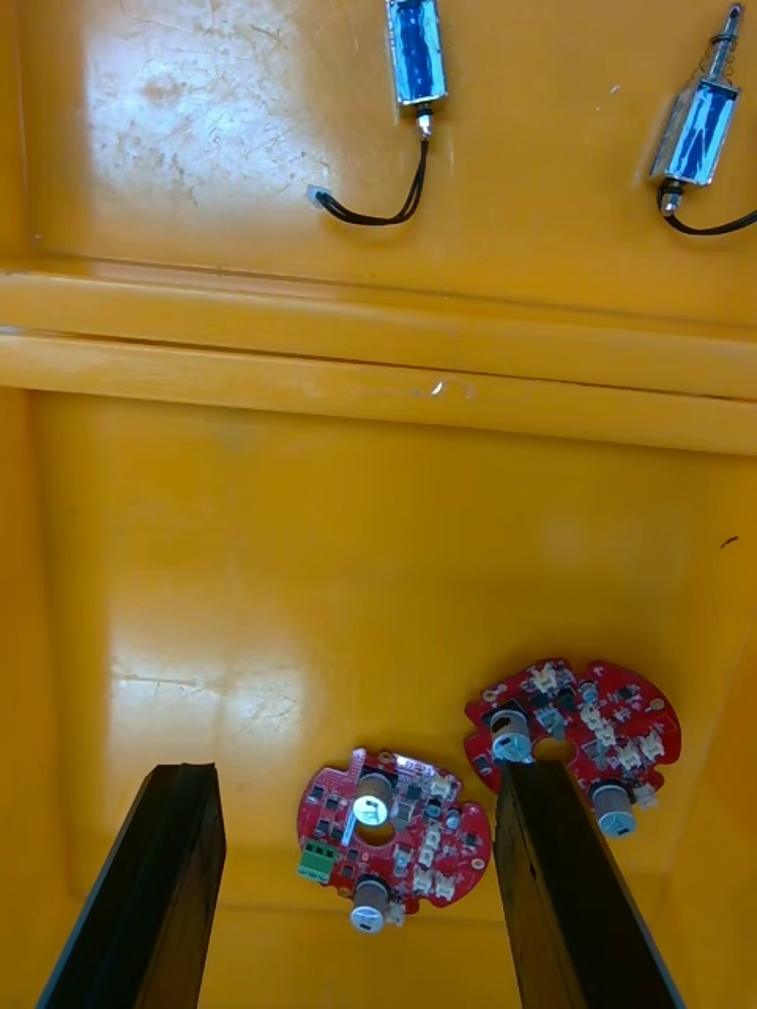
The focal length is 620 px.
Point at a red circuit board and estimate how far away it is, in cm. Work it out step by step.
Location: (418, 800)
Edges: (308, 785), (479, 881)
Apparent size = √((479 − 308)² + (881 − 785)²) = 196 px
Physical size ≈ 9.3 cm
Depth = focal length × physical size ÷ apparent size = 620 × 9.3 ÷ 196 = 29.4 cm
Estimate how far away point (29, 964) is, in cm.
28.0
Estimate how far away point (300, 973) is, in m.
0.31
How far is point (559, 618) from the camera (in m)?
0.26
